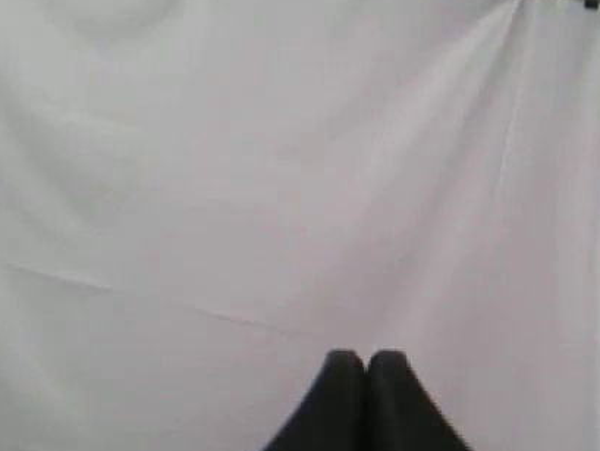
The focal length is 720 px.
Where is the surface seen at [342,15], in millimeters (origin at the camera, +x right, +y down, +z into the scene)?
(66, -323, 1111)

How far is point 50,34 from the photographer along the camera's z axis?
110.9cm

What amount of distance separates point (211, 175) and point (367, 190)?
24.0cm

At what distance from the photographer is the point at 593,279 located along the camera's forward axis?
1.081m

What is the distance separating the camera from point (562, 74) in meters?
1.095

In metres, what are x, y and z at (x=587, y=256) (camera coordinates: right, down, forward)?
(0.439, 0.047, 1.082)

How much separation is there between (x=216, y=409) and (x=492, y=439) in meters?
0.426

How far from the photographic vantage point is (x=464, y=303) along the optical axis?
42.86 inches

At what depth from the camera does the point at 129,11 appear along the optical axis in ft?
3.639

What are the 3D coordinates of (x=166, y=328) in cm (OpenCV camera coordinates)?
(-20.4, 15.8, 113.0)

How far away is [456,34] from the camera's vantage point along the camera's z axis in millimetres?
1107

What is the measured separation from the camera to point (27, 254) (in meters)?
1.126

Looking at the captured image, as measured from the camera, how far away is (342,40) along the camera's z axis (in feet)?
3.645

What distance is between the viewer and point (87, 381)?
113.9 centimetres

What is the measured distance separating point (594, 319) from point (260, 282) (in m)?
0.514

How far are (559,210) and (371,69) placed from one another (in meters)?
0.360

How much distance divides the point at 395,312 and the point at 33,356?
55.5cm

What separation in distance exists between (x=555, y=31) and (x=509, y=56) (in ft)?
0.264
